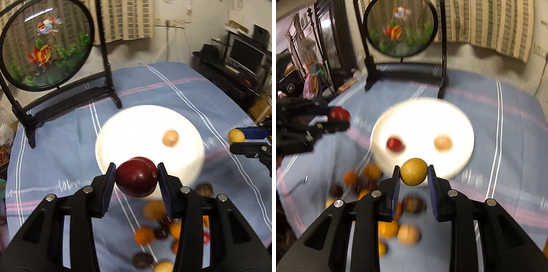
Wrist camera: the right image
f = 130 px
Before the grasp: does the small red fruit located at (394, 144) fit within a 2cm grip aperture? Answer yes or no.
no
The round tan fruit located at (414, 171): how wide? Round it.
2cm
Checking: how far is the round tan fruit located at (414, 171) from my camera right now? Round it.
10cm
